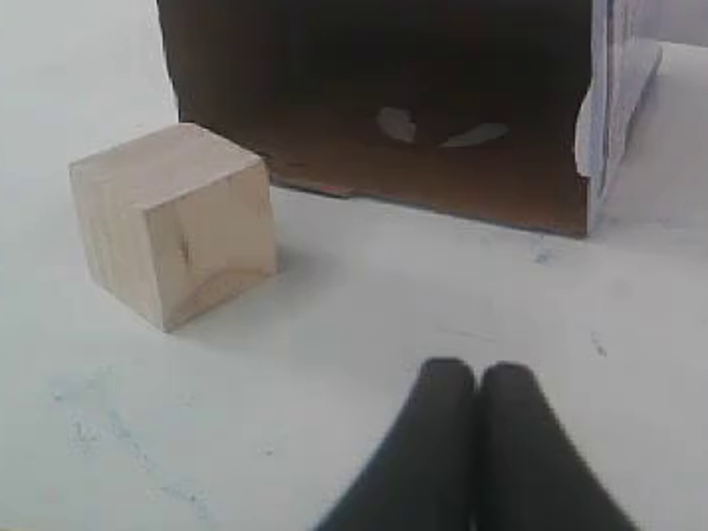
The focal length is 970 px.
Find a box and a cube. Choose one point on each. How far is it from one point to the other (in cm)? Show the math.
Box: pixel (423, 40), depth ≈ 69.4 cm
Cube: pixel (173, 224), depth ≈ 40.7 cm
Difference across the image ≈ 14.6 cm
Depth difference = 69.4 - 40.7 = 28.7 cm
Straight-line distance = sqrt(difference across the image^2 + depth difference^2) = sqrt(14.6^2 + 28.7^2) = 32.2 cm
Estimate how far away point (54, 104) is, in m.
0.631
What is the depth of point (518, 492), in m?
0.086
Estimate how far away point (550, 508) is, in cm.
8.3
